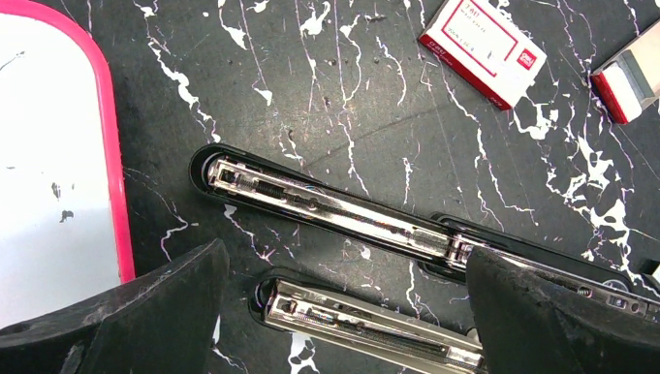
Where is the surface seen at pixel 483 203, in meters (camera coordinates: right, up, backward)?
(0.095, -0.011, -0.254)

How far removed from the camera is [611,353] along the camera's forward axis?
63 millimetres

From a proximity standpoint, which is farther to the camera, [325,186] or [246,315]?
[246,315]

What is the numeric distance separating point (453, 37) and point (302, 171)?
11.3 cm

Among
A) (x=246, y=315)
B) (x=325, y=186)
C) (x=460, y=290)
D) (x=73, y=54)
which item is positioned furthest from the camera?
(x=460, y=290)

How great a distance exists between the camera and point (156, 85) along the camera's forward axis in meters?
0.22

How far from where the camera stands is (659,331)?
0.230 feet

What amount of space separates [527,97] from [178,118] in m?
0.20

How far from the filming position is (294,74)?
0.763ft

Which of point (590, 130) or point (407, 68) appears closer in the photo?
point (407, 68)

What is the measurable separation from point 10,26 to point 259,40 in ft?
0.36

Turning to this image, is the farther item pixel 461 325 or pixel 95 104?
pixel 461 325

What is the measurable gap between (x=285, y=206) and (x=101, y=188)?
80 mm

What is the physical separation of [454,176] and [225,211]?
13.4 centimetres

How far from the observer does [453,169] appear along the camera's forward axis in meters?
0.25

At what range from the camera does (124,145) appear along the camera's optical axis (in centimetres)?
22.0

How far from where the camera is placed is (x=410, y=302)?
24.9cm

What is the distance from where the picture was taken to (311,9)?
0.23 m

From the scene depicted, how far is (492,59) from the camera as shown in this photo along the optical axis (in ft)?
0.79

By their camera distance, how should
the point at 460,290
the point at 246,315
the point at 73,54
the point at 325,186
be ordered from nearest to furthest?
the point at 73,54 < the point at 325,186 < the point at 246,315 < the point at 460,290

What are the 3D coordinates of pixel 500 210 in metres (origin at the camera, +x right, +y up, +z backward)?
(0.107, -0.015, -0.256)

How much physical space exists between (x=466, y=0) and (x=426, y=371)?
20.9 centimetres

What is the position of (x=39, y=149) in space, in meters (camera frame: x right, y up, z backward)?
(-0.105, 0.013, -0.156)
